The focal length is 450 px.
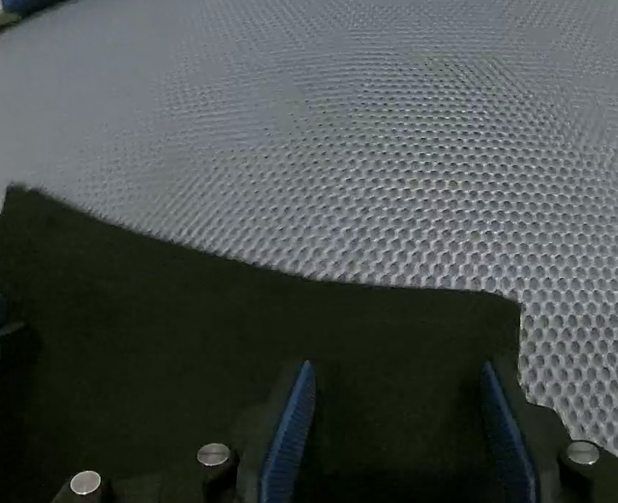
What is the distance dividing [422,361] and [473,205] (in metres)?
0.08

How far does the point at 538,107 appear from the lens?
8.07 inches

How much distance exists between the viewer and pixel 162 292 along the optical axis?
0.18 metres

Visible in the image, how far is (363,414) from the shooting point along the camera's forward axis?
135mm

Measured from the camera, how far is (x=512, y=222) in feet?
0.56

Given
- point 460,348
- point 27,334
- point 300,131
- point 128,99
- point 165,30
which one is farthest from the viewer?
point 165,30

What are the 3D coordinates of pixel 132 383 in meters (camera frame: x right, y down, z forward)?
(-0.070, 0.049, 0.158)

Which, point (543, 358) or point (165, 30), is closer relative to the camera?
point (543, 358)

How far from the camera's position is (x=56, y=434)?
153 mm

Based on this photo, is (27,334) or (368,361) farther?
(27,334)

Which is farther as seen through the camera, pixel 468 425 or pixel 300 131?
pixel 300 131

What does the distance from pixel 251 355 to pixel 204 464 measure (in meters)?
0.08

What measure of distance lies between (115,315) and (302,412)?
0.11 m

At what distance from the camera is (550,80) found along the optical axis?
0.706ft

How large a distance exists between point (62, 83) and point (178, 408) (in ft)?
1.04

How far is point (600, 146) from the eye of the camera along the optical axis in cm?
18.4

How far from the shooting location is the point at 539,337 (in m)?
0.14

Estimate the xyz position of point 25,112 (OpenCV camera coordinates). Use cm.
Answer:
(-25.6, -11.8, 32.2)

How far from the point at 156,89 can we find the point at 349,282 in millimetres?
208

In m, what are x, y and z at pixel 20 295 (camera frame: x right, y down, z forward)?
(-0.146, 0.021, 0.189)

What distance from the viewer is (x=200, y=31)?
31.3 centimetres

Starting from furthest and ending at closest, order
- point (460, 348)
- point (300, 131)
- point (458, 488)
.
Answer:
1. point (300, 131)
2. point (460, 348)
3. point (458, 488)

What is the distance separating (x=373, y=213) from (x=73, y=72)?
0.31 metres
